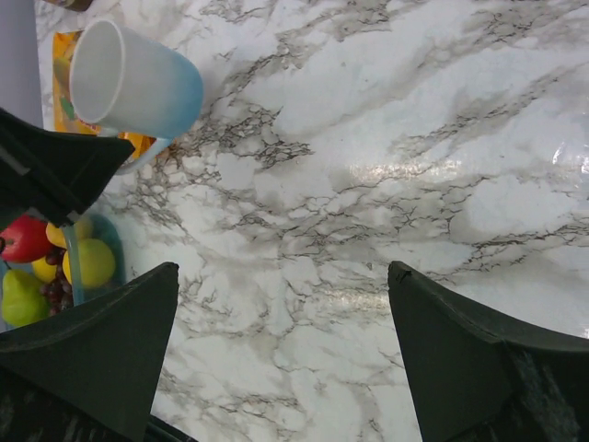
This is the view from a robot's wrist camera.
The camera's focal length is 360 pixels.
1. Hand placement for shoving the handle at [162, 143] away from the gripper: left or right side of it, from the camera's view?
Right
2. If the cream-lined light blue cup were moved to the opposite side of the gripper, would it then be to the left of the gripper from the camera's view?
No
